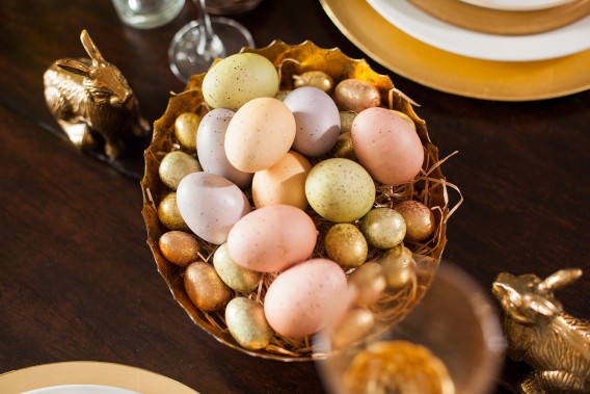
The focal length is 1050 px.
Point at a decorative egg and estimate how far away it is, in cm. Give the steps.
Position in the image: (272, 238)
Endpoints: (228, 248), (315, 229)
Span in the image = √((315 − 228)² + (248 − 229)²) = 89 px
Actual span ≈ 5.8 cm
Distance from the camera = focal length × actual span ÷ span in the image = 1050 × 5.8 ÷ 89 = 68.4 cm
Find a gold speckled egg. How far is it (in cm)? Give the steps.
Position in the image: (206, 287)
Endpoints: (188, 266), (222, 308)
Span in the image = √((222 − 188)² + (308 − 266)²) = 54 px
Actual span ≈ 3.6 cm
Distance from the camera = focal length × actual span ÷ span in the image = 1050 × 3.6 ÷ 54 = 70.0 cm
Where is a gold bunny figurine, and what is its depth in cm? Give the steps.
Position in the image: (92, 101)
Endpoints: (61, 59), (124, 149)
Span in the image = √((124 − 61)² + (149 − 59)²) = 110 px
Actual span ≈ 8.1 cm
Distance from the camera = focal length × actual span ÷ span in the image = 1050 × 8.1 ÷ 110 = 77.3 cm
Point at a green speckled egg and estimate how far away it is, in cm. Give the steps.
Position in the image: (239, 80)
Endpoints: (203, 92), (275, 70)
Span in the image = √((275 − 203)² + (92 − 70)²) = 75 px
Actual span ≈ 5.4 cm
Distance from the camera = focal length × actual span ÷ span in the image = 1050 × 5.4 ÷ 75 = 75.6 cm
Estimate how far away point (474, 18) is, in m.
0.803
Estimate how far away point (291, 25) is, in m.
0.860
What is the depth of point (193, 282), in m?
0.699
